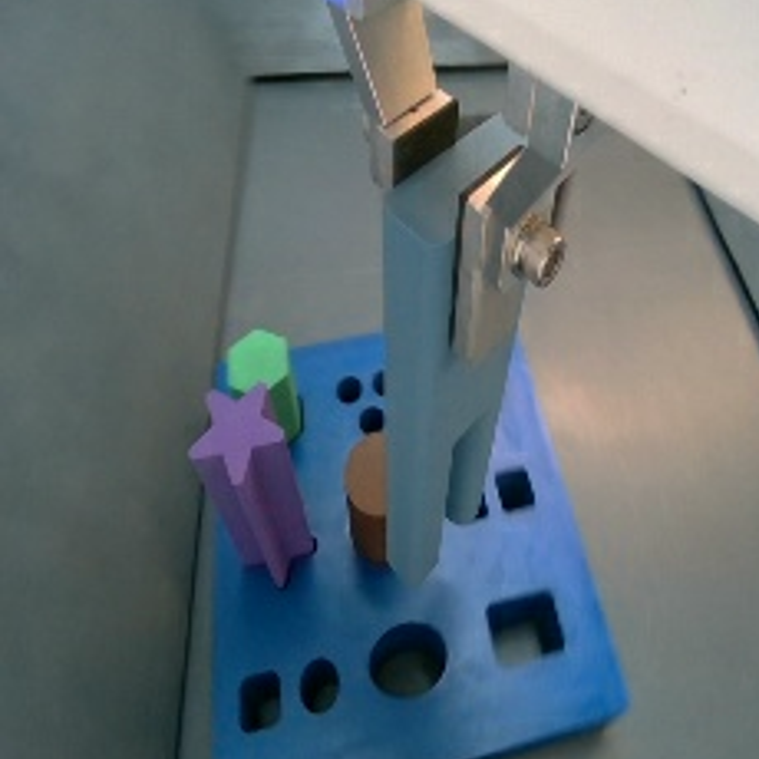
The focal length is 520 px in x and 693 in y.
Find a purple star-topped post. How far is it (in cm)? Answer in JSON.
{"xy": [245, 466], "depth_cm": 23.4}
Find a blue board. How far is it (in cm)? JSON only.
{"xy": [318, 678], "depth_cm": 31.4}
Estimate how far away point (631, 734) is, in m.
0.33
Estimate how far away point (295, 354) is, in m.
0.39
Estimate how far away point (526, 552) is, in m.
0.33
